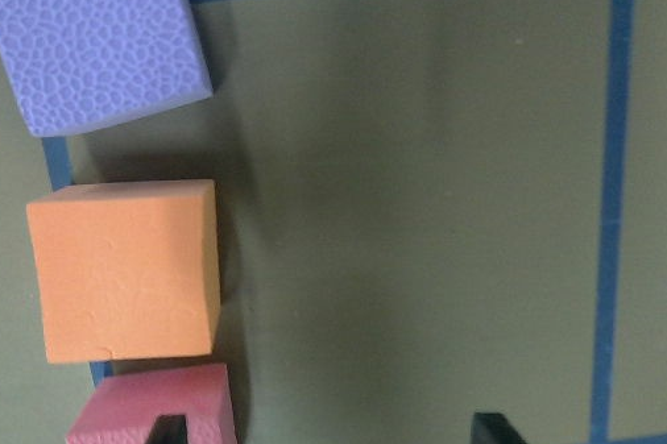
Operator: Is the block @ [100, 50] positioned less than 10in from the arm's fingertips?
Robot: Yes.
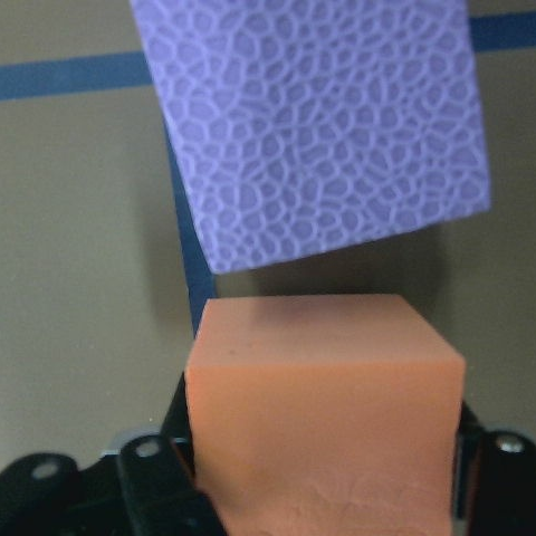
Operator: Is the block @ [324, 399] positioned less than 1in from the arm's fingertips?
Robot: No.
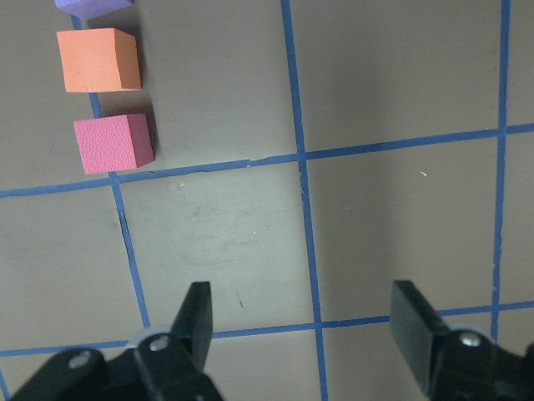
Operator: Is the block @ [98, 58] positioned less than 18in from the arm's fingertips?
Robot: Yes.
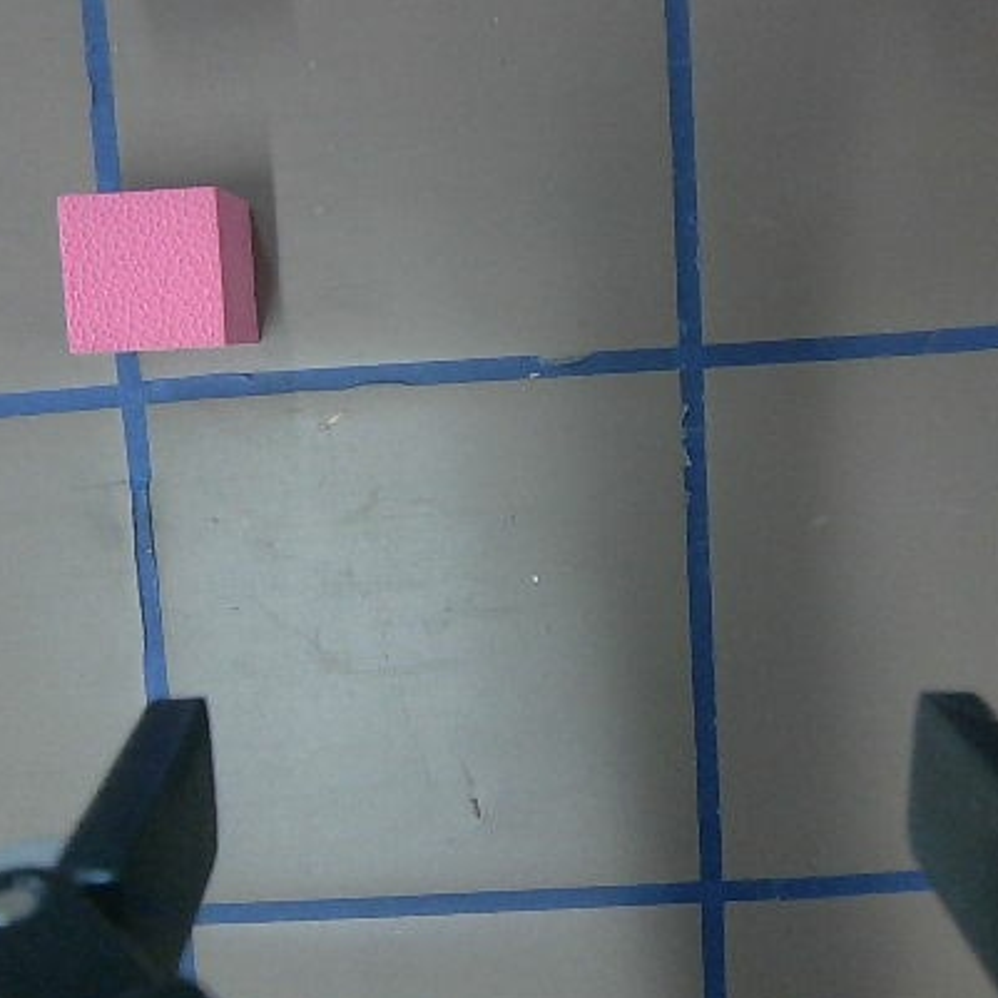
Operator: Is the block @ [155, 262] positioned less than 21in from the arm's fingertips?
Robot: Yes.
